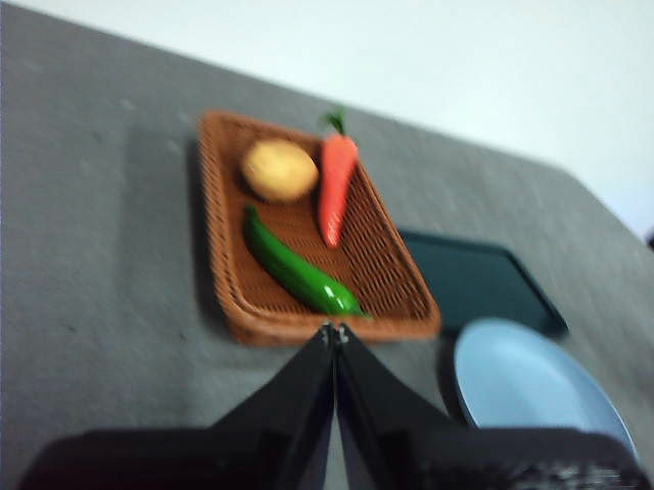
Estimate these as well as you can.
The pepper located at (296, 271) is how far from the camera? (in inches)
Roughly 15.5in from the viewpoint.

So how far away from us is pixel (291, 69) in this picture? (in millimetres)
Roughly 765mm.

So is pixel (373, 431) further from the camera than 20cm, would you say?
no

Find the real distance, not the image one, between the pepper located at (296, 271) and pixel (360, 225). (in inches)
Roughly 5.0in.

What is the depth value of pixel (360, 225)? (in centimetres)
Depth: 49.7cm.

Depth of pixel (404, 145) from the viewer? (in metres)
Pixel (404, 145) sits about 0.820m away.

